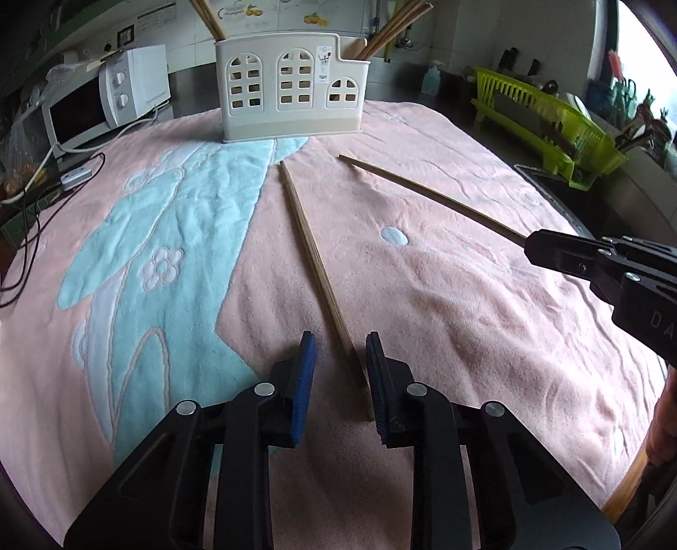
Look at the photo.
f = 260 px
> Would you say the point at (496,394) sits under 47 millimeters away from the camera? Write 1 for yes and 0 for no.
0
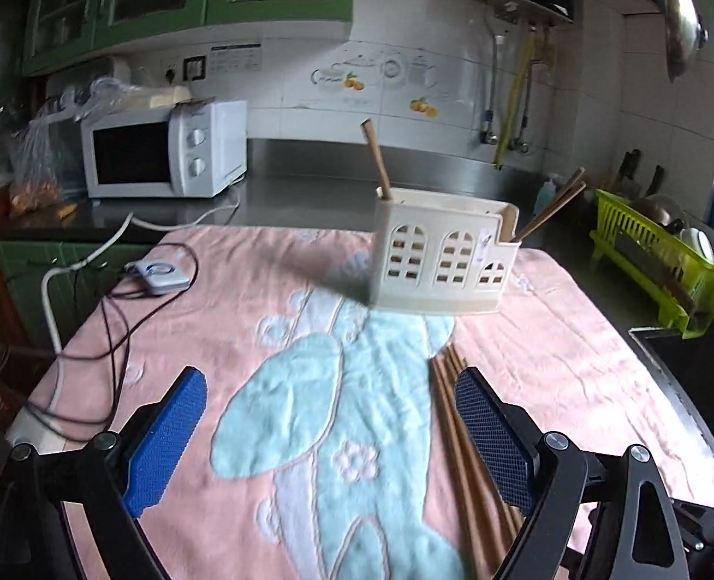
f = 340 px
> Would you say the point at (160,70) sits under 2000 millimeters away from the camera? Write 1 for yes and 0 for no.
1
